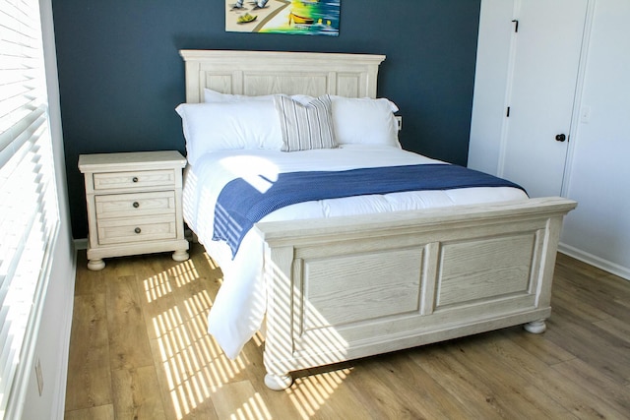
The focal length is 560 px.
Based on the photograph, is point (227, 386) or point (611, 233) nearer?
point (227, 386)

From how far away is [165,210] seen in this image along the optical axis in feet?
11.7

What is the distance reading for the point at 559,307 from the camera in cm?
311

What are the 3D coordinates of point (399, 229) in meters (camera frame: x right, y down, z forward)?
(0.35, 0.08, 2.29)

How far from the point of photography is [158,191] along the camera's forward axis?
3.54m

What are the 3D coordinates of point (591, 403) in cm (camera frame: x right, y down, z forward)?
(110, 78, 222)

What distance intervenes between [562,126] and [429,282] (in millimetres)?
2138

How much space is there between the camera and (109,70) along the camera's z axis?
368 centimetres

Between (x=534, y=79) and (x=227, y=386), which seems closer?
(x=227, y=386)

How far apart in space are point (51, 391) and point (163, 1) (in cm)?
269

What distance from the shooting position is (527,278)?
8.91 feet

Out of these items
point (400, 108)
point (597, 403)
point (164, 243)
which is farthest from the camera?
point (400, 108)

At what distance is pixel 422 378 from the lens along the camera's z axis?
237cm

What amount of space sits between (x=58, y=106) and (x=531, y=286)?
9.66ft

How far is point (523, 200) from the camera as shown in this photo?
8.74 feet

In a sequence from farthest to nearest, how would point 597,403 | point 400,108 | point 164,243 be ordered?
point 400,108 → point 164,243 → point 597,403

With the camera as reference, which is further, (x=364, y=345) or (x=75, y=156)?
(x=75, y=156)

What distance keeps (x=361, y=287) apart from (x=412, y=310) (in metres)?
0.31

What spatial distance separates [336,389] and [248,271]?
2.00 ft

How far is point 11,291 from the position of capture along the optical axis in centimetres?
140

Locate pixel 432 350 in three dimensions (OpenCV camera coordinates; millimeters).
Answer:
(553, 662, 2613)

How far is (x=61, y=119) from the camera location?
362 cm

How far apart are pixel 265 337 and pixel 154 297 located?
42.6 inches
